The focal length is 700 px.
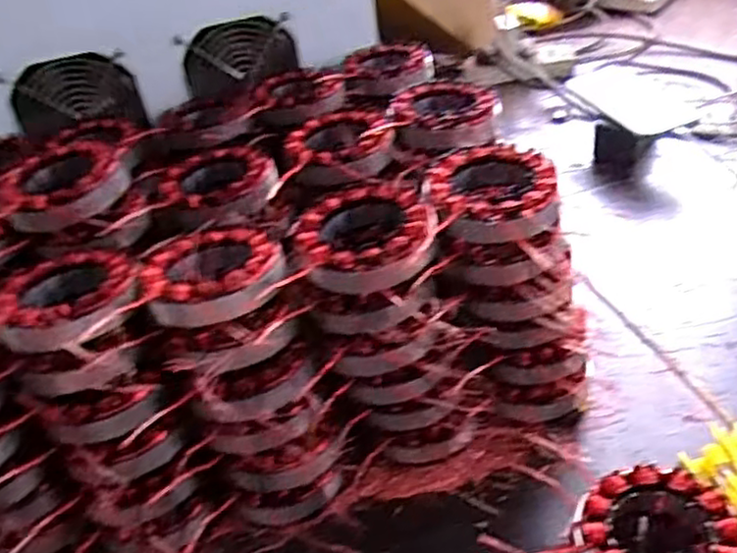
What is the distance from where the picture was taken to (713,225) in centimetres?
75.8

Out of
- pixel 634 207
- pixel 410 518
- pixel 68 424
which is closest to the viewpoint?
pixel 68 424

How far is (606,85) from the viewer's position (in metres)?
0.90

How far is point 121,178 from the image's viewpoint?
0.51 m

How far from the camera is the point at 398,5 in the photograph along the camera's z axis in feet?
3.52

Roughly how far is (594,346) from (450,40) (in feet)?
2.24

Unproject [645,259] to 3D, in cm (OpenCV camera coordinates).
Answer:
(28.9, -1.7, 72.5)

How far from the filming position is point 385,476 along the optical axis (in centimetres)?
50.9

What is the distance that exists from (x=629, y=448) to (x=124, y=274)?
365 millimetres

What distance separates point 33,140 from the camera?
0.66 metres

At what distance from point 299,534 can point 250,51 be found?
473 mm

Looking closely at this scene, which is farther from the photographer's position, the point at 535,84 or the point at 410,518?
the point at 535,84

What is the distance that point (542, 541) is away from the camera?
17.70 inches

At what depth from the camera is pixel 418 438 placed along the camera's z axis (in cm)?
50.0

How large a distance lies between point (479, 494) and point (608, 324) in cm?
21.1

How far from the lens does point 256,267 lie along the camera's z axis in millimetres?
424

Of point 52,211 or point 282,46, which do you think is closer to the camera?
point 52,211

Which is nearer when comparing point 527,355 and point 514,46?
point 527,355

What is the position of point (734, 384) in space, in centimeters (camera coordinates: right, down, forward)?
(28.6, 8.4, 53.6)

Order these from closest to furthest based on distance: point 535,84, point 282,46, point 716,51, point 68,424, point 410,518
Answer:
point 68,424
point 410,518
point 282,46
point 535,84
point 716,51

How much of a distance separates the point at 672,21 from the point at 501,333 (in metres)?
0.97

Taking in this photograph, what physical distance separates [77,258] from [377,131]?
9.46 inches

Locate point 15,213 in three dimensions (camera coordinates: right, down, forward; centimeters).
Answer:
(-24.6, -4.3, 49.5)
